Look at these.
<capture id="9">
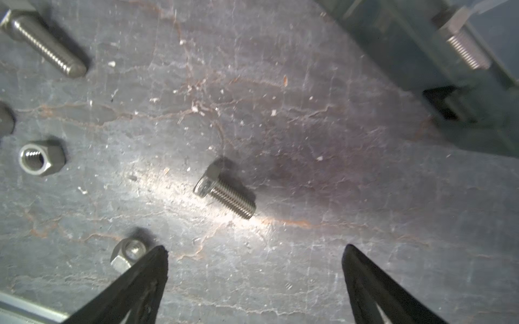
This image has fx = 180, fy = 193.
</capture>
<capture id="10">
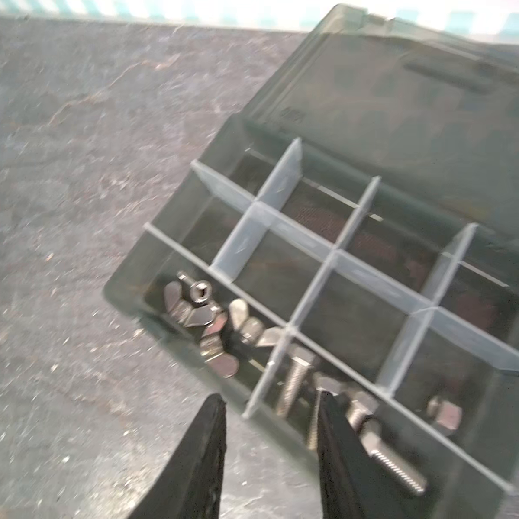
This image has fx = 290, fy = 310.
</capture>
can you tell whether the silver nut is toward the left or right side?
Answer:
Right.
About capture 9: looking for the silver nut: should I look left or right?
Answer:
Left.
